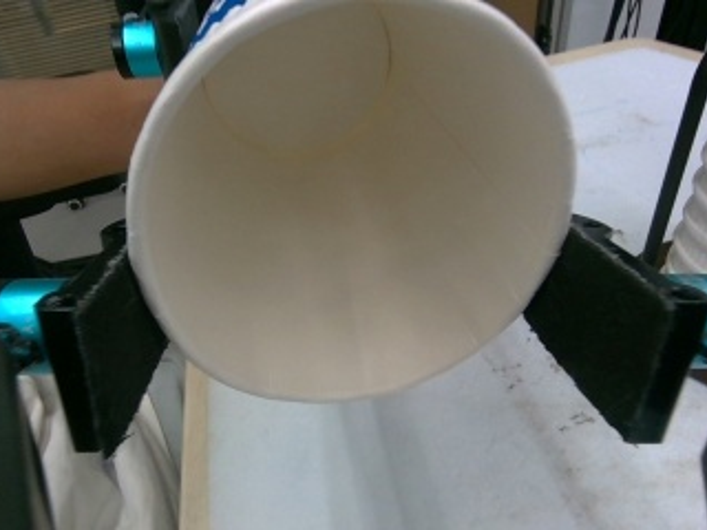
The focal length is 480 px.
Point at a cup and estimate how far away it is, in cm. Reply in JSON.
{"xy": [347, 195], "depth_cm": 14.1}
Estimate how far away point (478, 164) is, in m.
0.101
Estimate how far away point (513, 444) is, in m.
0.200
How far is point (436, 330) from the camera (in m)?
0.105
